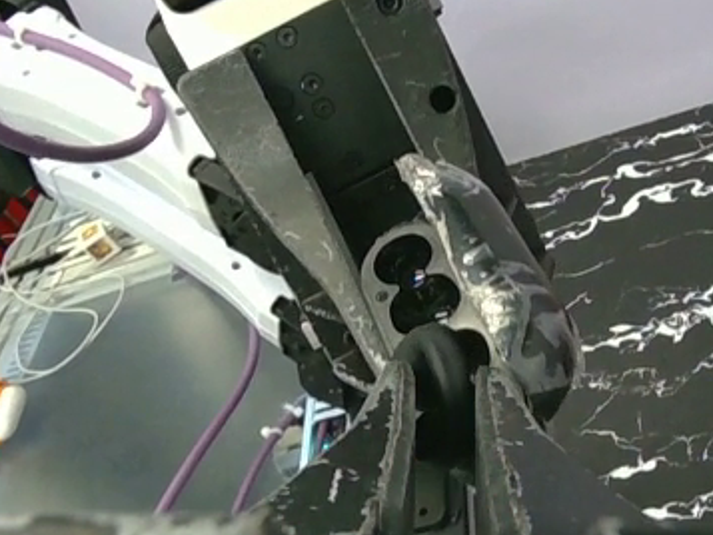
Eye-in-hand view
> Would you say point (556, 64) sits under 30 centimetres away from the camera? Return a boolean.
false
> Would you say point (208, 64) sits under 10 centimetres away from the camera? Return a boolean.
false
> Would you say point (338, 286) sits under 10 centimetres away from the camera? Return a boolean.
false
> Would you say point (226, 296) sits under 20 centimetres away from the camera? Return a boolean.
false
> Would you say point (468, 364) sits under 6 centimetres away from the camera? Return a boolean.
false
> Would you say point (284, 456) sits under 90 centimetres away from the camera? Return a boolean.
true
